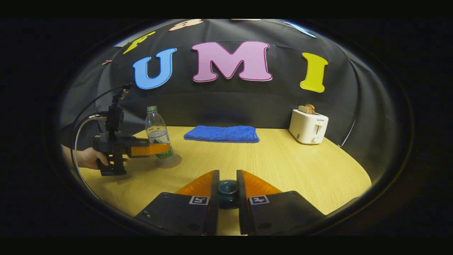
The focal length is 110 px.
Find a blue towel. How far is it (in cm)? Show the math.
Position in the image: (241, 134)
Opposite edges: (186, 133), (256, 134)
Size in the image = √((256 - 186)² + (134 - 133)²) = 70 px
True size ≈ 36.3 cm
Depth = focal length × true size / size in the image = 110 × 36.3 / 70 = 57.0 cm
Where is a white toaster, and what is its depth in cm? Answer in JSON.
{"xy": [309, 124], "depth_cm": 42.3}
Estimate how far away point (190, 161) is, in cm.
36.8
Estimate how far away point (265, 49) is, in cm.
40.7
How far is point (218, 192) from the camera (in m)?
0.10
